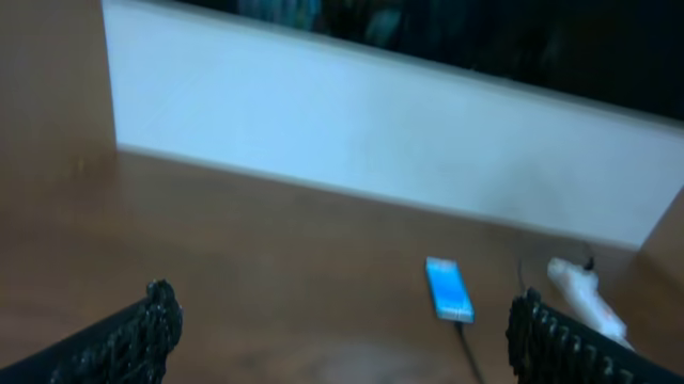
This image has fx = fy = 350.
point x=13, y=160 distance from lens	63 cm.
point x=138, y=130 distance from lens	92 cm.
point x=43, y=172 distance from lens	71 cm.
point x=517, y=249 distance from lens	93 cm.
point x=70, y=25 distance from lens	70 cm.
